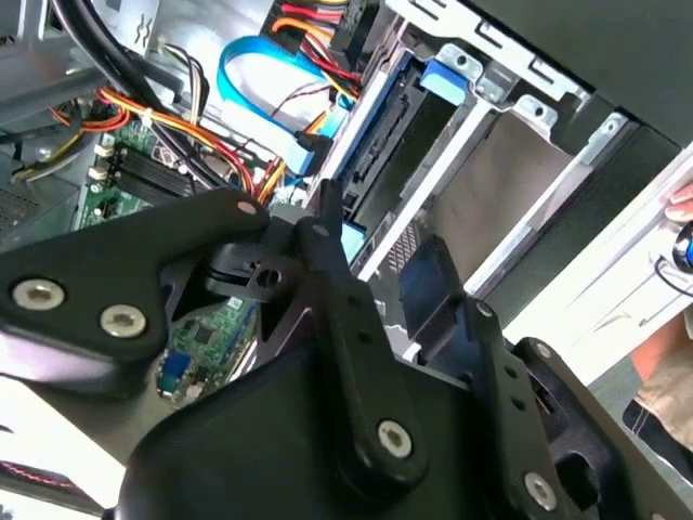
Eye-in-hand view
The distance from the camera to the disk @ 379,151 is 17.6 cm.
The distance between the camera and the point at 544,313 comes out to 40.5 cm.
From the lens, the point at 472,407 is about 8.8 cm away.
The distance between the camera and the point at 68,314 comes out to 6.2 cm.
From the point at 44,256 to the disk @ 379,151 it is 13.2 cm.
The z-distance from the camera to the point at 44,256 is 6.9 cm.
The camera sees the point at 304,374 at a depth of 7.7 cm.
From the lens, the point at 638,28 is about 13.1 cm away.
